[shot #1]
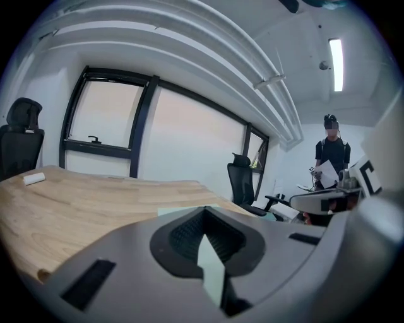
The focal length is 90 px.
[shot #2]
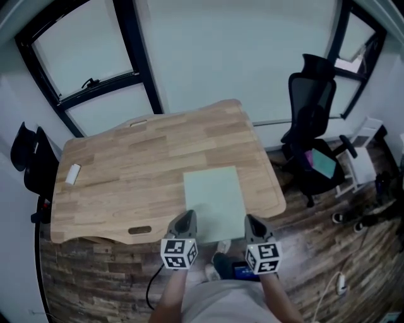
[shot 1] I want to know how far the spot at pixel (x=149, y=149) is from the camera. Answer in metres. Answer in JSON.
{"value_m": 0.909}
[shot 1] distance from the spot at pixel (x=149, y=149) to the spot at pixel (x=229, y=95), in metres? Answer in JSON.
{"value_m": 1.095}
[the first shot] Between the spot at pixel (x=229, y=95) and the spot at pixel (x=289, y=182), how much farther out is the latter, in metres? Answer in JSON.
{"value_m": 0.975}
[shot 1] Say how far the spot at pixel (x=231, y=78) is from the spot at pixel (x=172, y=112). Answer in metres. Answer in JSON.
{"value_m": 0.819}
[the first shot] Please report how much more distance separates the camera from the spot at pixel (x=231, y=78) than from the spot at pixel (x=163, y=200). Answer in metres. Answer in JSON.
{"value_m": 0.494}
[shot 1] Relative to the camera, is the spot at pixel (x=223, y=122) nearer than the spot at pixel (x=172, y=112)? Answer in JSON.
{"value": false}
